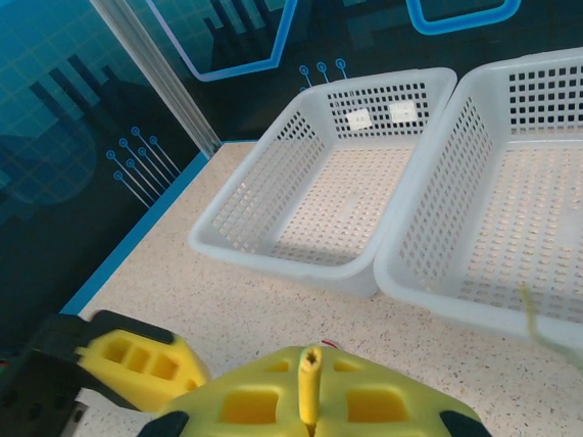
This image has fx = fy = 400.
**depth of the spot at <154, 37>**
80.0 cm

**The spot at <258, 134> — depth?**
86.9 cm

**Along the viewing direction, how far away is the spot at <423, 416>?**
6.1 cm

